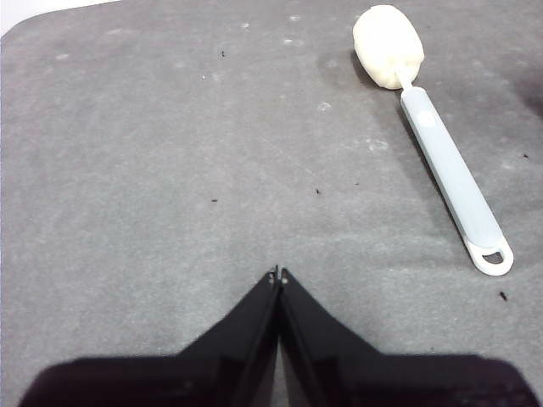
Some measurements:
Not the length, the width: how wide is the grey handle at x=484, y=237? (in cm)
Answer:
1.9
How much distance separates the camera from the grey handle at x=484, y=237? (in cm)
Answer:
20.9
